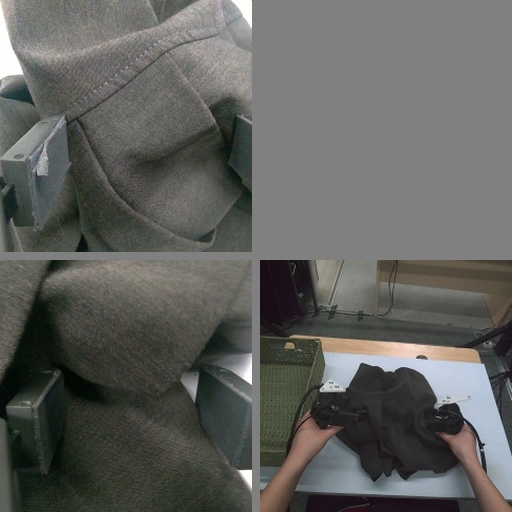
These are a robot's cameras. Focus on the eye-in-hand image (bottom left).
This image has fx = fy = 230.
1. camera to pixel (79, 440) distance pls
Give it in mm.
100 mm or so.
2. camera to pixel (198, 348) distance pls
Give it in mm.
85 mm or so.
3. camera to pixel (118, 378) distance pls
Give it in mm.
97 mm or so.
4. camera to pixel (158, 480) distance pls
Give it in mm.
94 mm or so.
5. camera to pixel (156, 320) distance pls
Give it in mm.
95 mm or so.
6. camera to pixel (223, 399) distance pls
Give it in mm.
89 mm or so.
